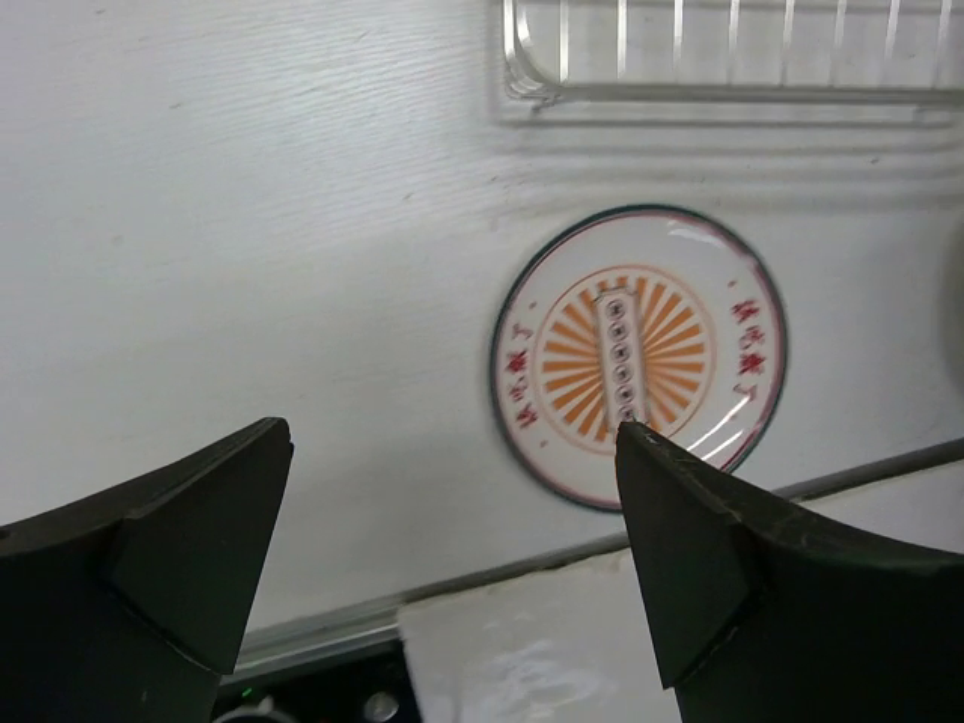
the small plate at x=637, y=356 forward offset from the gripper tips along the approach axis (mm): 149
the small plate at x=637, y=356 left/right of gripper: right
